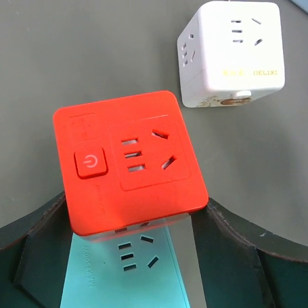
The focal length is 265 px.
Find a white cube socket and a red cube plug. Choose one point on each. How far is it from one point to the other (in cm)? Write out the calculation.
White cube socket: pixel (230, 54), depth ≈ 16.5 cm
Red cube plug: pixel (128, 162), depth ≈ 11.3 cm
Gap across the image ≈ 9.3 cm
Depth gap = 16.5 - 11.3 = 5.2 cm
Total distance = √(gap across the image² + depth gap²) = √(9.3² + 5.2²) = 10.7 cm
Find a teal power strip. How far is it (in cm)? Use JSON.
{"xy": [128, 283], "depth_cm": 15.7}
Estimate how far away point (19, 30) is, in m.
0.198
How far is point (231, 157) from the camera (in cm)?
22.4
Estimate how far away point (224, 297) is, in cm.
9.2
